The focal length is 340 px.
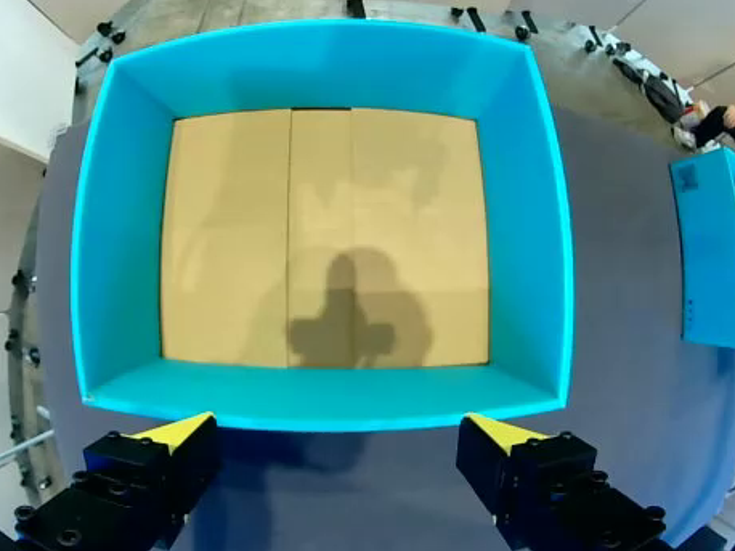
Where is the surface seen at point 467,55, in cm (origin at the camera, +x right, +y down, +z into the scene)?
(9.3, -19.6, 24.8)

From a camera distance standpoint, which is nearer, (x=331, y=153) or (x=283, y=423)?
(x=283, y=423)

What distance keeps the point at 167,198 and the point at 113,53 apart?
172.5 centimetres

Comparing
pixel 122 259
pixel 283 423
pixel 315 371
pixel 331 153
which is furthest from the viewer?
pixel 331 153

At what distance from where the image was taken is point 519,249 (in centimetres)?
28.8

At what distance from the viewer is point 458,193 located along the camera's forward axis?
352mm

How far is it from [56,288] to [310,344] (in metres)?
0.355

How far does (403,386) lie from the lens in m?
0.274

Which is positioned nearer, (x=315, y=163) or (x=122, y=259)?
(x=122, y=259)

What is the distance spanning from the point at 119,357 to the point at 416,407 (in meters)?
0.253

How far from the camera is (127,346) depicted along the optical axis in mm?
251

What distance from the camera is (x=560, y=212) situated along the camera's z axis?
21.8cm

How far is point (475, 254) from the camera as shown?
35.0 centimetres

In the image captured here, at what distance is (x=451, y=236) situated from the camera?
0.349m

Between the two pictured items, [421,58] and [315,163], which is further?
[315,163]

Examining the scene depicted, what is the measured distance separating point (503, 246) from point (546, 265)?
81 millimetres

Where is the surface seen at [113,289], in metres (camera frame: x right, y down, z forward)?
(-0.219, 0.010, 0.234)

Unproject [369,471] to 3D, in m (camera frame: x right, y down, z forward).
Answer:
(0.006, 0.217, 0.334)

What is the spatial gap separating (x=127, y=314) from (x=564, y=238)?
1.217 ft

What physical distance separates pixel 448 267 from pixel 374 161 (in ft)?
0.442

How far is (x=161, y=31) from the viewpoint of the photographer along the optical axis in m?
1.130

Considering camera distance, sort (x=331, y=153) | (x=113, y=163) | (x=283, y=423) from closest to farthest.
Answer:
(x=283, y=423) → (x=113, y=163) → (x=331, y=153)

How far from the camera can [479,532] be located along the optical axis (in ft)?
1.119
